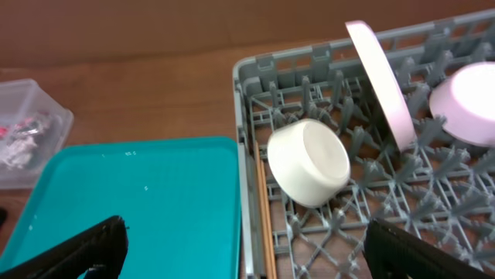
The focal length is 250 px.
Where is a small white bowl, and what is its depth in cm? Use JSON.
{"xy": [308, 159], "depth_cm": 29.5}
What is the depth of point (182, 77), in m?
0.591
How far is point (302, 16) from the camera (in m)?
0.526
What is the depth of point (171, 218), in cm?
41.7
